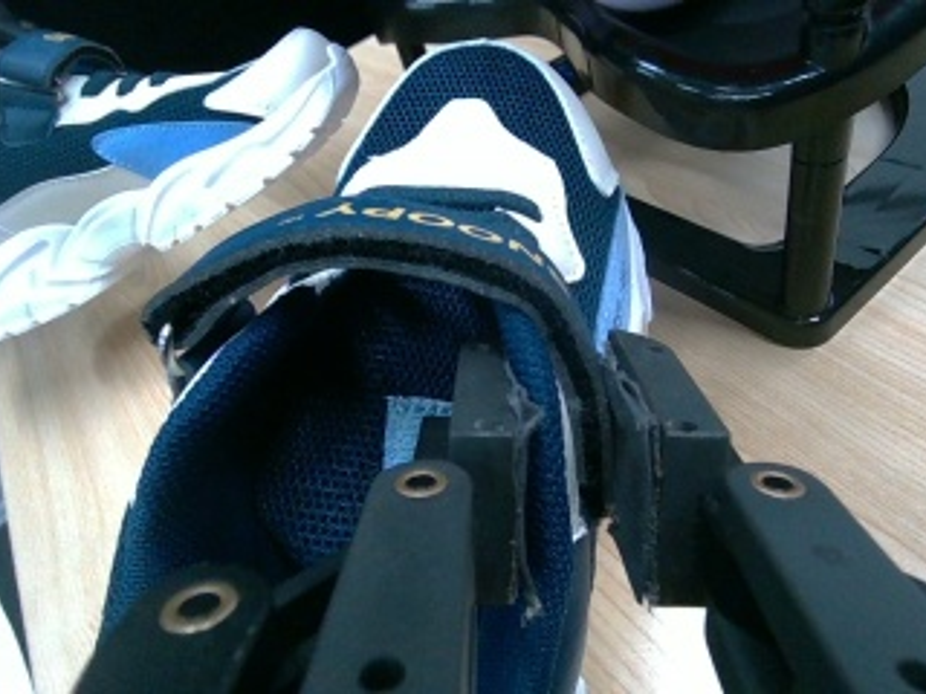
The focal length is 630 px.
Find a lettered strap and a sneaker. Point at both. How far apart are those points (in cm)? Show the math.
Lettered strap: at (47, 56), depth ≈ 25.1 cm
Sneaker: at (102, 157), depth ≈ 25.9 cm
Difference across the image ≈ 4.2 cm
Depth difference = 25.9 - 25.1 = 0.8 cm
Distance = √(difference across the image² + depth difference²) = √(4.2² + 0.8²) = 4.3 cm
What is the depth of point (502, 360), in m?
0.096
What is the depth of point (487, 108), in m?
0.160
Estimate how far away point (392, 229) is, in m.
0.084
